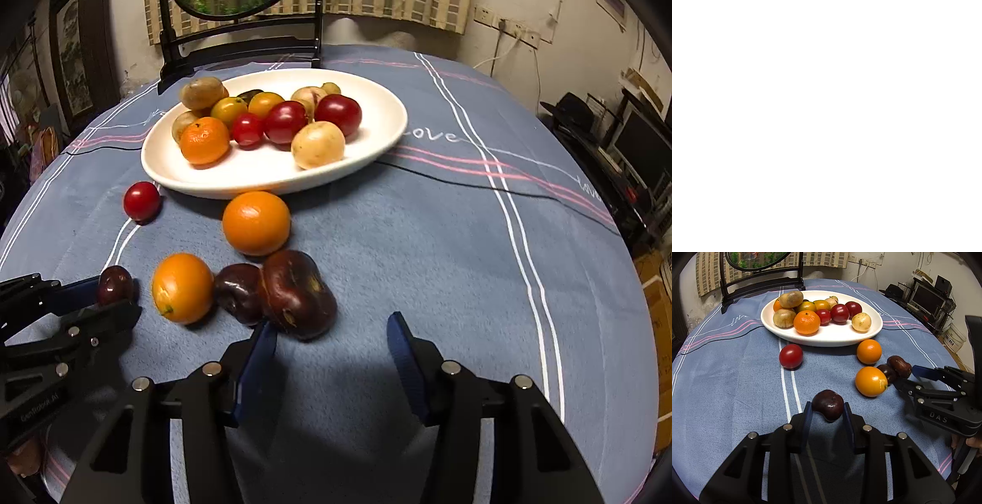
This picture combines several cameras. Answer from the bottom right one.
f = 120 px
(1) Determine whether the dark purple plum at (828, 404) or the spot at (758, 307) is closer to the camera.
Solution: The dark purple plum at (828, 404).
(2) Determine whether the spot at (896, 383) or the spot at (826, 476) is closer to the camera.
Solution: The spot at (826, 476).
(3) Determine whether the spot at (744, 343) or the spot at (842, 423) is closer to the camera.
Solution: The spot at (842, 423).
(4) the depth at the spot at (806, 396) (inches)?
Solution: I'd say 5.2 inches.
